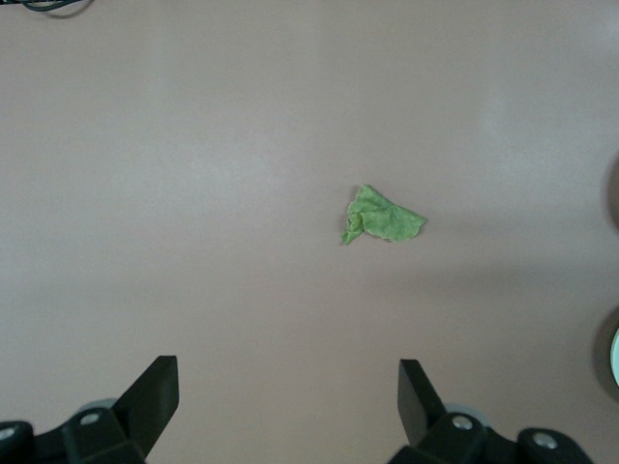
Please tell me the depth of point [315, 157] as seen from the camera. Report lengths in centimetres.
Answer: Roughly 58.9cm from the viewpoint.
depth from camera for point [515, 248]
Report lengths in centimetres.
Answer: Looks like 57.7cm.
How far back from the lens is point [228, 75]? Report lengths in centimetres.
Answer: Somewhere near 58.8cm.
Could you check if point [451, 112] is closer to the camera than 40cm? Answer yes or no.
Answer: no
